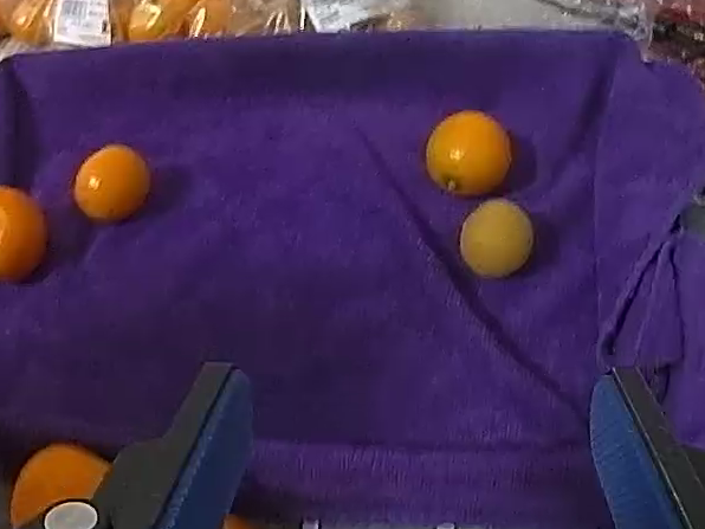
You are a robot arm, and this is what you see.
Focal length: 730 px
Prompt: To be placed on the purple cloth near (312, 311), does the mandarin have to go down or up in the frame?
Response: Down.

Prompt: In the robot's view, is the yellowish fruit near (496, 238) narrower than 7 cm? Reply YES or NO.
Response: YES.

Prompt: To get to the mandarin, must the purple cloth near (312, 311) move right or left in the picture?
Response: Left.

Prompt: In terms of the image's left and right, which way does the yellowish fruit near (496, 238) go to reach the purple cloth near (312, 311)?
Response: Left.

